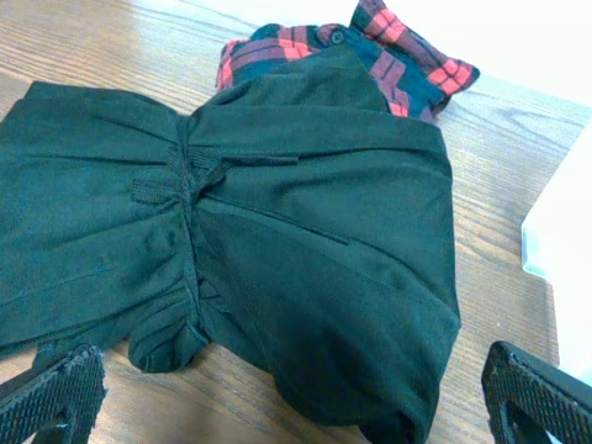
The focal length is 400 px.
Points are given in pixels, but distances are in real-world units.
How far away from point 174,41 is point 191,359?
394 millimetres

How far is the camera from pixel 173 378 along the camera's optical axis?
212mm

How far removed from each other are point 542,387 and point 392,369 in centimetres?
9.5

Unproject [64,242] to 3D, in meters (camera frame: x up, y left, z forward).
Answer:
(-0.011, 0.120, 0.203)

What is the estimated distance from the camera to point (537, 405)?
79 millimetres

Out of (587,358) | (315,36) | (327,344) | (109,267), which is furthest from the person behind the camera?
(315,36)

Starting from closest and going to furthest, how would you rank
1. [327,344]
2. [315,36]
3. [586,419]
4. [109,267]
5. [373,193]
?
[586,419] → [327,344] → [109,267] → [373,193] → [315,36]

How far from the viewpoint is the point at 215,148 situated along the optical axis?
23.4 centimetres

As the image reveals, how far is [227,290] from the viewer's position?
0.194 m

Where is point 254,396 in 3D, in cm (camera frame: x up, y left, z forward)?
(-9.3, 2.2, 21.3)

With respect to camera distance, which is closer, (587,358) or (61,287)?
(61,287)

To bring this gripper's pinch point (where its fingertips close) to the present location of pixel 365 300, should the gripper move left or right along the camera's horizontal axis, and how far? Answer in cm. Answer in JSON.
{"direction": "right", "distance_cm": 3.5}

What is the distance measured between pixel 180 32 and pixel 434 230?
41.4 centimetres

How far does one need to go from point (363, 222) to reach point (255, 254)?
6.1 centimetres

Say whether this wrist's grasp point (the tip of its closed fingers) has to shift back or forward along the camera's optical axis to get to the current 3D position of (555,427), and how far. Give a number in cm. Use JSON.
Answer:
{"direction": "back", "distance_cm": 2.1}

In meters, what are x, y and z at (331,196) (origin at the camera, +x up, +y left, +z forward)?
(0.014, -0.019, 0.222)

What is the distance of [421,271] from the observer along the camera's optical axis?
20.4 cm

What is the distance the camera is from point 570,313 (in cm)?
28.1

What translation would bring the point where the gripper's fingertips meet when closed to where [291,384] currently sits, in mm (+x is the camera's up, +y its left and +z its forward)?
(-37, -2, 79)

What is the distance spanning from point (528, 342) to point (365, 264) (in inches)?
5.98

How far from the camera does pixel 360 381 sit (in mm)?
168

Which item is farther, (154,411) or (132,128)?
(132,128)

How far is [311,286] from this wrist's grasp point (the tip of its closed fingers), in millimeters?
90

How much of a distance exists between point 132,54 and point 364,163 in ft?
1.090

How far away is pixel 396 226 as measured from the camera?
8.58 inches

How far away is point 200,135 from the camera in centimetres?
23.9

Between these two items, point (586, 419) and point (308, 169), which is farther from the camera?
point (308, 169)
